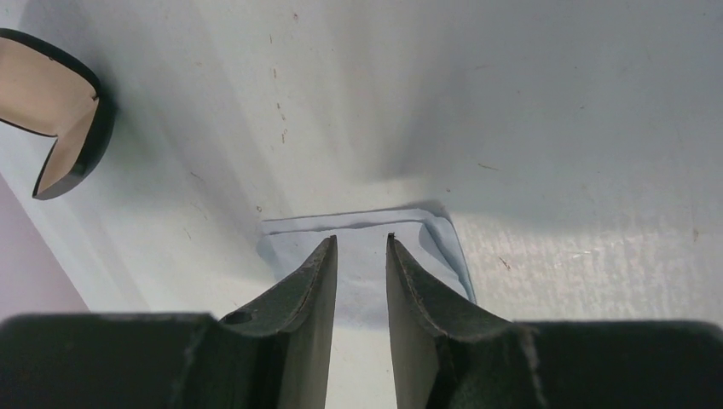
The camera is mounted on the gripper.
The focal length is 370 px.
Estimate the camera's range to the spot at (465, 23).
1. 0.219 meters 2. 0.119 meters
2
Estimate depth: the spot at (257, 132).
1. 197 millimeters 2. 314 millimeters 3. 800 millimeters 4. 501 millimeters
1
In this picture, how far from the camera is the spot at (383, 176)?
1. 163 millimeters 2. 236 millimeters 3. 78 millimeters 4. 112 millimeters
1
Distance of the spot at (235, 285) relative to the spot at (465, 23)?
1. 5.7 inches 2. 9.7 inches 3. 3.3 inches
2
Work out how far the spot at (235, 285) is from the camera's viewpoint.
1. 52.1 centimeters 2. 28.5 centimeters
2
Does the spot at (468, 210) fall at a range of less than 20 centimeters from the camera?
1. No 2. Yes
2
